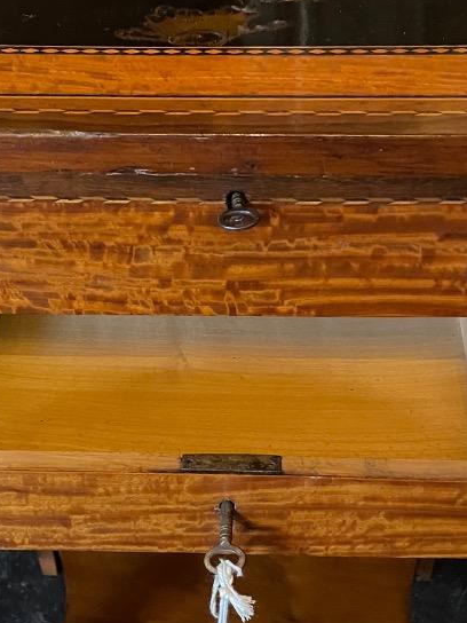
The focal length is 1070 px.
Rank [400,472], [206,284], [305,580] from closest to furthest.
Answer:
[400,472] → [206,284] → [305,580]

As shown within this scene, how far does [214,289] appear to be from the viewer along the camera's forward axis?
72cm

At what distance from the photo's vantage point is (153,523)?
623 mm

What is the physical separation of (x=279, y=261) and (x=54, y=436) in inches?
8.3

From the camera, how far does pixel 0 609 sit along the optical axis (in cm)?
118

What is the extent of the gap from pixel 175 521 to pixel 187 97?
255 mm

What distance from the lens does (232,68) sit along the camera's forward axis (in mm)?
689

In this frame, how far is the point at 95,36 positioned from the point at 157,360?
0.80ft

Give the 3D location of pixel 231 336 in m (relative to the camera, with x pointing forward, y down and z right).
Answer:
(0.85, 0.02, 0.00)

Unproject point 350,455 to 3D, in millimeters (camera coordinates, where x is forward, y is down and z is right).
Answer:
(753, 102, 83)

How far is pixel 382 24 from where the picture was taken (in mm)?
737

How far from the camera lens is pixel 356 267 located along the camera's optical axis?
708mm

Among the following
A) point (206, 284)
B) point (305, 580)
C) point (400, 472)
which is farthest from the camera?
point (305, 580)

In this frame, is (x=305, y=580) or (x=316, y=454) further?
(x=305, y=580)

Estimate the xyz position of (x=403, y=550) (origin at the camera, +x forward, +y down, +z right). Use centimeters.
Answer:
(64, 14, 10)

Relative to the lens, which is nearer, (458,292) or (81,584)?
(458,292)

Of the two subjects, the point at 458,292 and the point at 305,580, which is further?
the point at 305,580

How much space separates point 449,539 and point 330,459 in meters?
0.09

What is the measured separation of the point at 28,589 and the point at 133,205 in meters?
0.67

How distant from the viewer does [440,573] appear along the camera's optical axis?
1.22m

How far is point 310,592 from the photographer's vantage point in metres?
1.07

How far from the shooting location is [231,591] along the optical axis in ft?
2.05

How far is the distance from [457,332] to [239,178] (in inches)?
10.9
